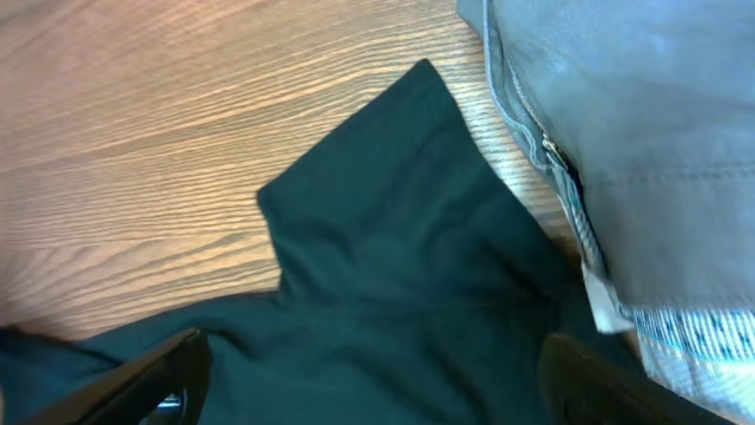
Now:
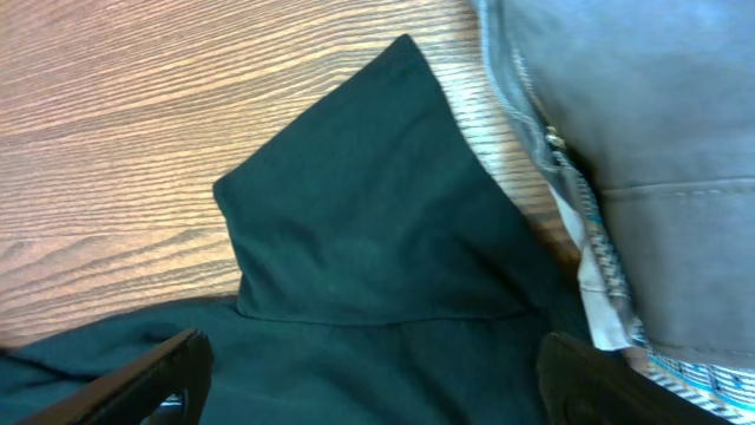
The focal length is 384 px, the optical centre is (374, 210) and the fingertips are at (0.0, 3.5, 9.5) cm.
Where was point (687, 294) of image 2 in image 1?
[643, 257]
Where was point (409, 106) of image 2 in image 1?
[428, 120]
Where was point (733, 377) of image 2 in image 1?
[695, 329]
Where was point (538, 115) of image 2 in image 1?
[534, 125]
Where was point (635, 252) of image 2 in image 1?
[604, 227]
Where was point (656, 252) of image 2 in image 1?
[620, 226]
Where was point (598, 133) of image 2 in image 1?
[574, 135]
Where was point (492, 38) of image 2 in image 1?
[494, 63]
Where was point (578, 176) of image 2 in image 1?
[564, 172]
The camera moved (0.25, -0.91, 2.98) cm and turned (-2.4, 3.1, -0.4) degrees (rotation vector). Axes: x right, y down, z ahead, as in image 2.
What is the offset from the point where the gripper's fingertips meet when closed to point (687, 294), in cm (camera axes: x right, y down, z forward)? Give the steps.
Same point in image 1: (643, 257)
Lens distortion: small
With the camera's turn undone = (643, 257) rotated by (2.4, -3.1, 0.4) degrees = (612, 241)
Shift in x = 612 − 687 = -75 px
Pixels from centre = 612 − 374 = 238 px
Depth = (focal length × move right − pixels from centre × move ahead) / shift = (384 × 0.25 − 238 × 2.98) / (-75) = (96 − 709.24) / (-75) = -613.24 / (-75) = 8.2 cm
Right of the camera = (x − centre x) × depth / focal length = (687 − 374) × 8.2 / 384 = 6.7 cm
Down from the camera = (y − centre y) × depth / focal length = (294 − 210) × 8.2 / 384 = 1.8 cm
From the fingertips = (right, down, depth) − fingertips = (6.7, 1.8, 8.2) − (0.0, 3.5, 9.5) = (6.7, -1.7, -1.3) cm
Between the fingers? no
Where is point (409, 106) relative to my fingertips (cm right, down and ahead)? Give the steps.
Same point in image 1: (428, 120)
Lens distortion: small
With the camera's turn undone = (428, 120) rotated by (2.4, -3.1, 0.4) degrees = (408, 104)
Shift in y = 104 − 106 = -2 px, too small to triangulate
Estimated depth ≈ 22.0 cm
Right of the camera = (x − centre x) × depth / focal length = (409 − 374) × 22.0 / 384 = 2.0 cm
Down from the camera = (y − centre y) × depth / focal length = (106 − 210) × 22.0 / 384 = -6.0 cm
From the fingertips = (right, down, depth) − fingertips = (2.0, -6.0, 22.0) − (0.0, 3.5, 9.5) = (2.0, -9.5, 12.5) cm
Between the fingers? no
